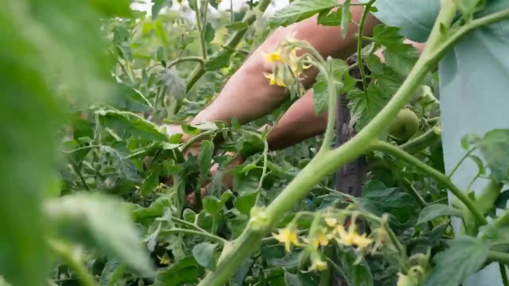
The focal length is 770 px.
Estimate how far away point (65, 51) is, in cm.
39.2
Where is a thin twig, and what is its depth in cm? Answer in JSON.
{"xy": [195, 233], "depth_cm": 83.0}
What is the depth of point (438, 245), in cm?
84.9
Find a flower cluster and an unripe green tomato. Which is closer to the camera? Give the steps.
Flower cluster: pixel (327, 236), depth ≈ 73.1 cm
Unripe green tomato: pixel (404, 124), depth ≈ 113.8 cm
Comparison: 73.1 < 113.8
Answer: flower cluster
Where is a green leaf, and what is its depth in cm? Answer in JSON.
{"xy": [100, 229], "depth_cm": 44.9}
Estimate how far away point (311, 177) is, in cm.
68.9
